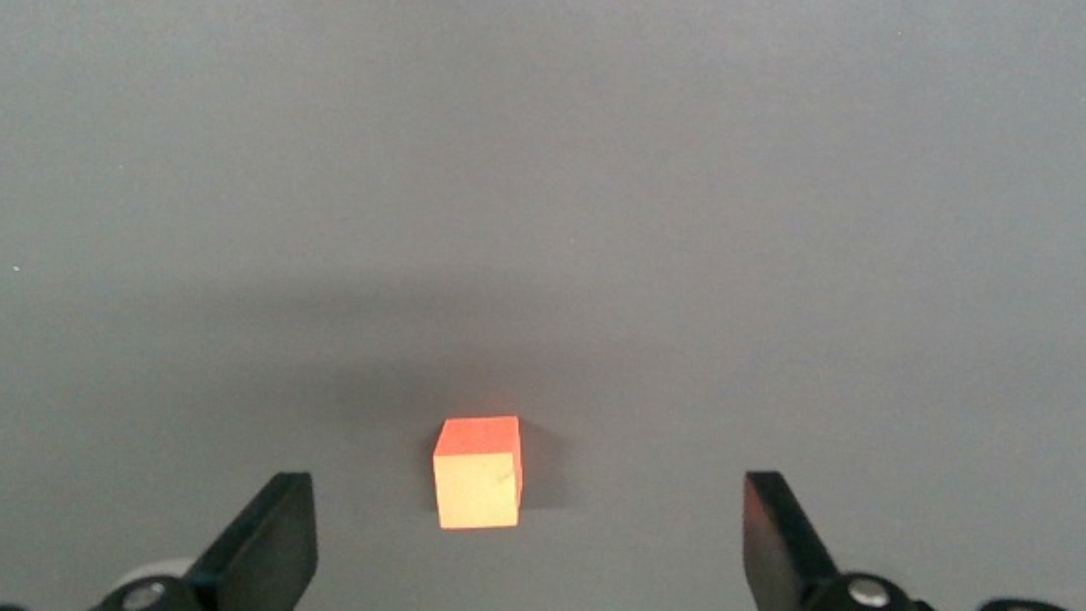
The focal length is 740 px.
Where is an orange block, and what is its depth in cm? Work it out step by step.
Pixel: (475, 458)
Endpoints: (475, 419), (480, 527)
Size in the image = sqrt((480 - 475)**2 + (527 - 419)**2) = 108 px
Actual size ~ 8.2 cm
Depth = focal length * actual size / size in the image = 740 * 8.2 / 108 = 56.2 cm
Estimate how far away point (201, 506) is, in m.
0.63
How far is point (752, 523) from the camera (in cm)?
14.4
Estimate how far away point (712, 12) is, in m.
0.54
